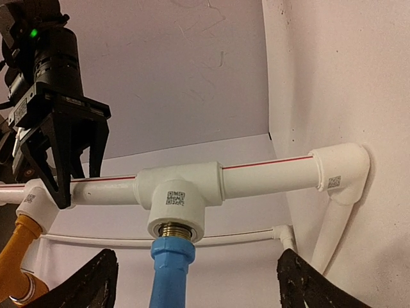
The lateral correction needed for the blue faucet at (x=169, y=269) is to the left.
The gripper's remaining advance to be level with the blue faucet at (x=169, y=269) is 0.006 m.
